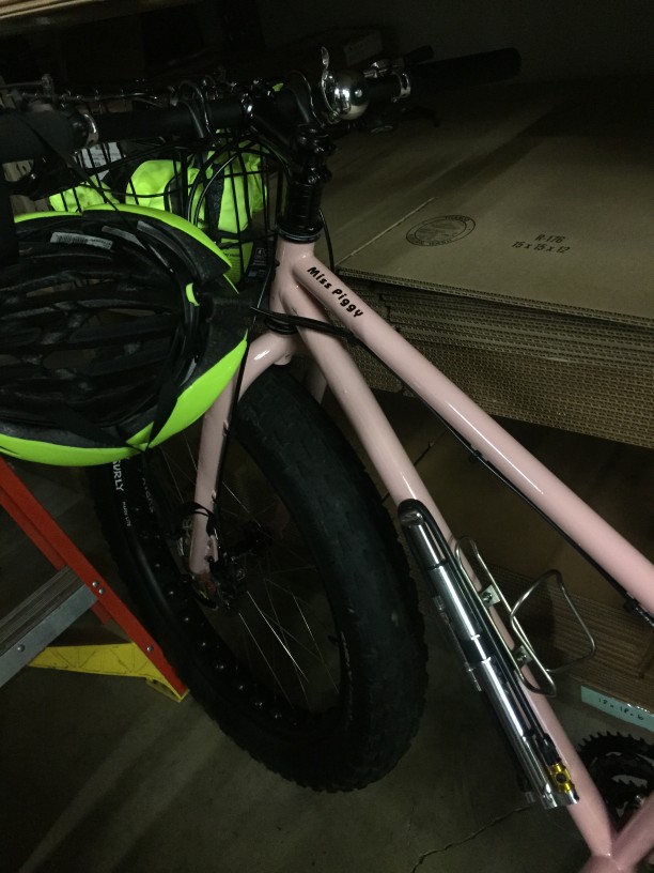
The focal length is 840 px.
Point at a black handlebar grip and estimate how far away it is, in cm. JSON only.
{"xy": [468, 70], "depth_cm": 80.9}
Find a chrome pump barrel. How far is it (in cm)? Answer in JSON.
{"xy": [486, 656], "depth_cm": 75.1}
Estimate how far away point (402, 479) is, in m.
0.80
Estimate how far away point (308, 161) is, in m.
0.77
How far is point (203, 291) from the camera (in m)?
0.78
